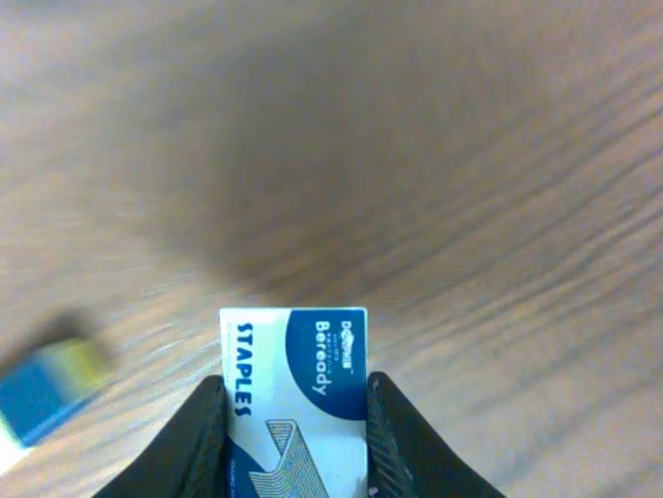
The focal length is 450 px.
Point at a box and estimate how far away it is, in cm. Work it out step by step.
Position in the image: (296, 347)
Endpoints: (227, 403), (365, 403)
Size in the image = 365 - 227 = 138 px
Real size ≈ 2.6 cm
Distance = focal length × real size / size in the image = 450 × 2.6 / 138 = 8.5 cm
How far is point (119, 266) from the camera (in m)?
0.152
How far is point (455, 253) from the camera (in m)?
0.144
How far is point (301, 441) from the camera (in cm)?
8.1
